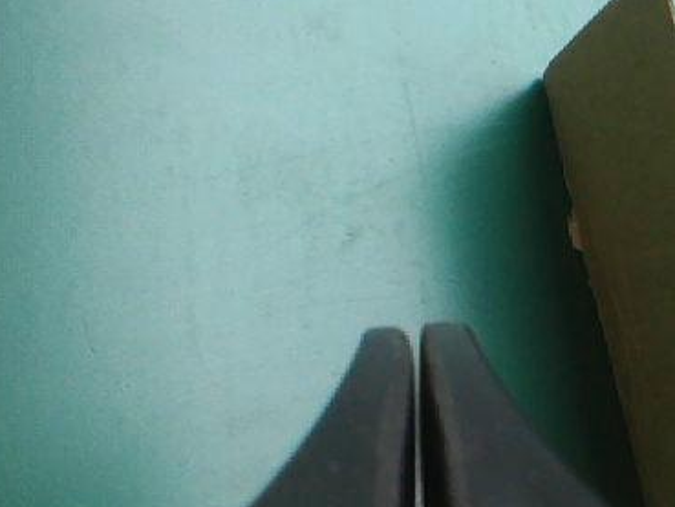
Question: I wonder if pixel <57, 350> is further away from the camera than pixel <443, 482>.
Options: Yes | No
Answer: Yes

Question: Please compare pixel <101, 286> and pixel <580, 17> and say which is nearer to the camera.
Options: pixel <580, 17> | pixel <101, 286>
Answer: pixel <101, 286>

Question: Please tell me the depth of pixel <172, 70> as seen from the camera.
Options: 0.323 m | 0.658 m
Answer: 0.323 m

